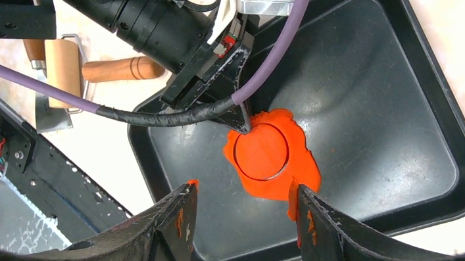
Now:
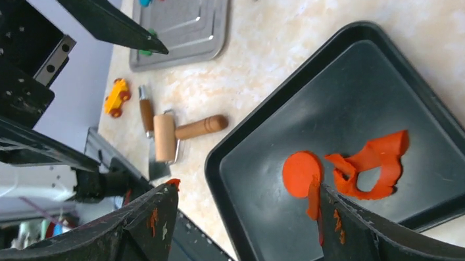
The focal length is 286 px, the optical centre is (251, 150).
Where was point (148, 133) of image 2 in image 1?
[36, 63]
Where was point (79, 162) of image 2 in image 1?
out of view
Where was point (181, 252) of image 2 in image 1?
[87, 226]
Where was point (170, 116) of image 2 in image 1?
[73, 45]
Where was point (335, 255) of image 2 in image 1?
on the gripper
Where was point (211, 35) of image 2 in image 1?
out of view
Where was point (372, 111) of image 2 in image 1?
[362, 89]
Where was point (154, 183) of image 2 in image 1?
[46, 133]
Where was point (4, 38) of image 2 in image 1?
out of view
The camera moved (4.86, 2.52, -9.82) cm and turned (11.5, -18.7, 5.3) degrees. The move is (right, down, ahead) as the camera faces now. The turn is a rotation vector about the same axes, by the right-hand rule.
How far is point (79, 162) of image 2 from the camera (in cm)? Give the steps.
In image 1: out of view, so can't triangulate
Depth by eye ≈ 17.0 cm
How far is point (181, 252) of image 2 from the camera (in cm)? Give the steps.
In image 1: (87, 226)
Lens distortion: small
Without the rotation = (87, 226) rotated by (-11.5, 18.7, -5.3) degrees = (197, 289)
Shift in y = 289 - 252 = 37 px
Pixels from centre = 289 - 150 = 139 px
Depth = (focal length * move down - pixels from centre * move ahead) / shift = (286 * 2.52 - 139 * (-9.82)) / 37 = (720.72 - (-1364.98)) / 37 = 2085.7 / 37 = 56.4 cm
